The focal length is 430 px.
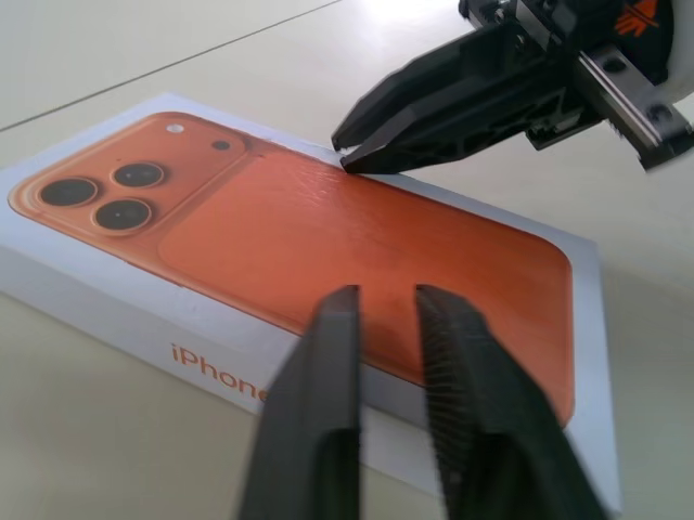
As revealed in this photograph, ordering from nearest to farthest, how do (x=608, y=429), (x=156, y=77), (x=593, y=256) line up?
1. (x=608, y=429)
2. (x=593, y=256)
3. (x=156, y=77)

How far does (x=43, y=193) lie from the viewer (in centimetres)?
12.8

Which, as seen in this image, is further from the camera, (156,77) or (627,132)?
(156,77)

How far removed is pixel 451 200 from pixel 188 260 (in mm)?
93

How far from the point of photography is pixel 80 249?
0.377 feet

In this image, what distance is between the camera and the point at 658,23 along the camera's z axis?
12.3cm

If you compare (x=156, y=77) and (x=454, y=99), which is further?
(x=156, y=77)

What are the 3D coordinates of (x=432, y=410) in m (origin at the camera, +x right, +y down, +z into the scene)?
(0.017, 0.029, 0.083)

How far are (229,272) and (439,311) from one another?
5.9 cm

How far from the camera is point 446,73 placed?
14.4 centimetres

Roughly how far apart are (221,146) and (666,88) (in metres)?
0.154

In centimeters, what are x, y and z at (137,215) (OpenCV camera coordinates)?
(-6.3, -1.4, 12.7)

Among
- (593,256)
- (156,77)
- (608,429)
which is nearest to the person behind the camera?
(608,429)

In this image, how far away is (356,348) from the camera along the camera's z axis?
0.072 meters

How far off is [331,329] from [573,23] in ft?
0.374

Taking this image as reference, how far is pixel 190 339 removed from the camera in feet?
0.340

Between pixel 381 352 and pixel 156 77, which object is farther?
pixel 156 77

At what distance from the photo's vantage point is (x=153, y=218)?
0.127m

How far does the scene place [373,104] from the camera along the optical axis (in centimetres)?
14.9

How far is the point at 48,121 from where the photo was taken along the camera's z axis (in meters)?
0.211

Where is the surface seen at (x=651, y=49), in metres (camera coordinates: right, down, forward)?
(0.092, -0.064, 0.127)

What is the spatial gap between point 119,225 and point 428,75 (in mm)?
109

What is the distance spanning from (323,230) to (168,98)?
0.106 meters
